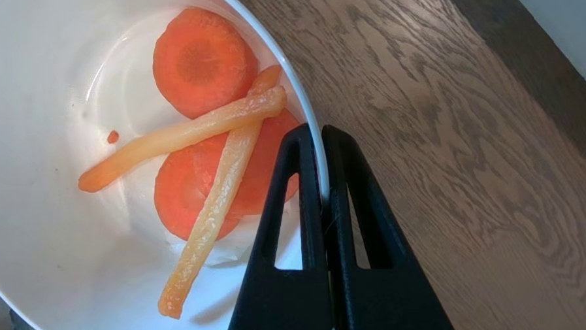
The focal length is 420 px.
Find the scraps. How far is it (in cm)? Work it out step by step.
Location: (201, 63)
Edge pixels: (168, 24), (231, 101)
Span in pixels = √((231 − 168)² + (101 − 24)²) = 99 px
Physical span ≈ 3.3 cm
Depth = focal length × physical span / span in pixels = 420 × 3.3 / 99 = 14.0 cm
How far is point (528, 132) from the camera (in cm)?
69.6
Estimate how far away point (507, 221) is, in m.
0.752
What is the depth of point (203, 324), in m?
0.148
